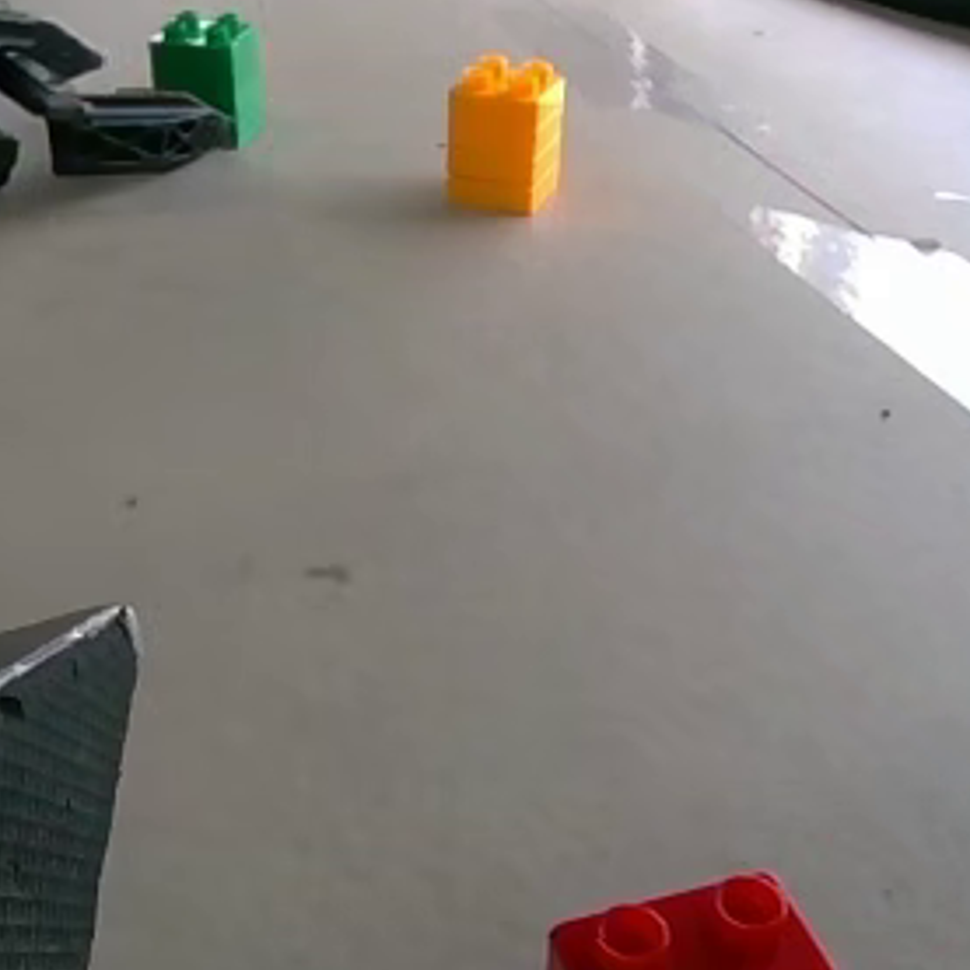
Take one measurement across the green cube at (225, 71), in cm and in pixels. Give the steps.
Real span ≈ 4.6 cm
Edges: (165, 27), (264, 100)
Span in the image = √((264 - 165)² + (100 - 27)²) = 123 px
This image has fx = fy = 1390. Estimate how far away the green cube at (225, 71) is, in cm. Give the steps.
Distance from the camera = focal length × real span / span in the image = 1390 × 4.6 / 123 = 52.0 cm
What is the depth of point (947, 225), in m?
0.47
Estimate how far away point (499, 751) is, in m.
0.25
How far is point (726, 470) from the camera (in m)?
0.33
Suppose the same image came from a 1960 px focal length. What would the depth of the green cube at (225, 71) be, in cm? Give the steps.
Distance from the camera = focal length × real span / span in the image = 1960 × 4.6 / 123 = 73.3 cm
